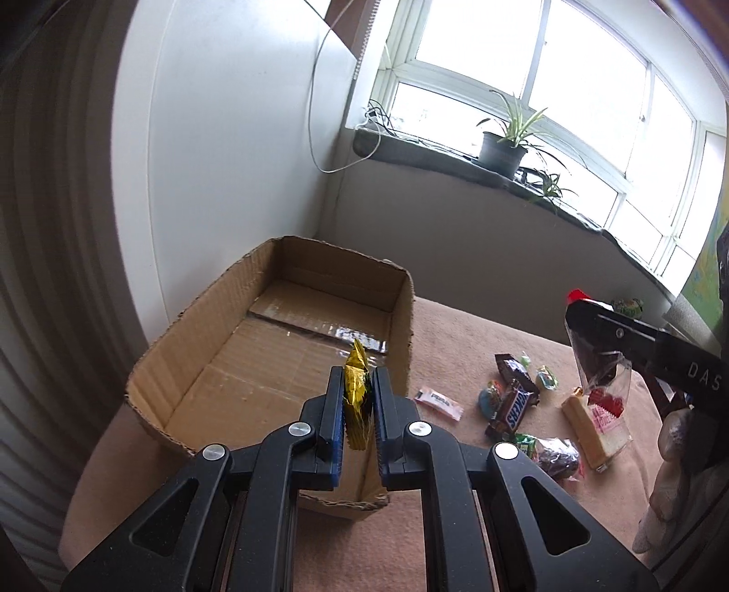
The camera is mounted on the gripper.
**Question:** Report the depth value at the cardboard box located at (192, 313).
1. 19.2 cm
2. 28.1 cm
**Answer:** 1

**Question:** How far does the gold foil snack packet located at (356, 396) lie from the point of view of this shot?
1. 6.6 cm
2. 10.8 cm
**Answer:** 2

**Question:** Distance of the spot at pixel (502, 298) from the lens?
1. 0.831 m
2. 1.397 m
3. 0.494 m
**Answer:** 1

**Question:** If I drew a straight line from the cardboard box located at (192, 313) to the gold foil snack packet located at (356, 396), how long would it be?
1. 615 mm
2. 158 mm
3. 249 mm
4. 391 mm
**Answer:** 2

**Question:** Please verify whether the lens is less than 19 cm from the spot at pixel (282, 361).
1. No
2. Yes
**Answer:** 1

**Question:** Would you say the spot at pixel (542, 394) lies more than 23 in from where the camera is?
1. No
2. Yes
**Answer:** 1

